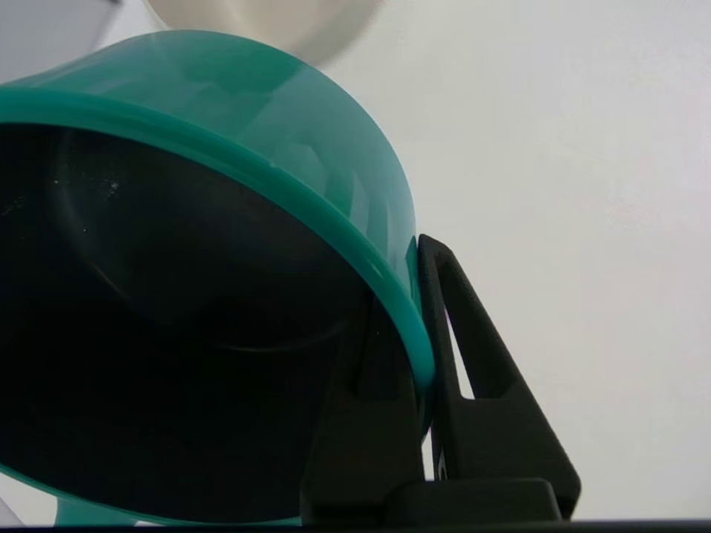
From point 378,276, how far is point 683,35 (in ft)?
0.720

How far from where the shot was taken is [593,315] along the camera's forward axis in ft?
0.810

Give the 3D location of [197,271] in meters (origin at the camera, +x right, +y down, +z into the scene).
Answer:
(-0.053, 0.002, 0.162)

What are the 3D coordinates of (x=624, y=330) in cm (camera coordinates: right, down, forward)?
(13.9, 3.3, 24.3)

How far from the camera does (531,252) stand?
25.1 cm

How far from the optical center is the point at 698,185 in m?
0.217

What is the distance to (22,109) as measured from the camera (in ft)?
0.221

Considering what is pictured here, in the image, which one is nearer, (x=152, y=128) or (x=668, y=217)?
(x=152, y=128)

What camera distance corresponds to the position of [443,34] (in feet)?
0.794

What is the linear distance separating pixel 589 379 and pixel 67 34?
376 mm

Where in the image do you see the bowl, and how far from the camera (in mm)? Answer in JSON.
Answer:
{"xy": [264, 23], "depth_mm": 270}

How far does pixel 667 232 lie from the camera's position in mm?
226

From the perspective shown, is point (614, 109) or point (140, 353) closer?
point (140, 353)

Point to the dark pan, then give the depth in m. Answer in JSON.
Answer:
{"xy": [117, 311], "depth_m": 0.159}

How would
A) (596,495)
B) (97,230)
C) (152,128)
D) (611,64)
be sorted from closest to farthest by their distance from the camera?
(152,128) → (97,230) → (611,64) → (596,495)

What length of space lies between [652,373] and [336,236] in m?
0.238

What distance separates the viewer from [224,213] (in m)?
0.152

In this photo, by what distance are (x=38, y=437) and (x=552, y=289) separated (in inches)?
9.00

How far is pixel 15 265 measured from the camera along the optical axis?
0.133m
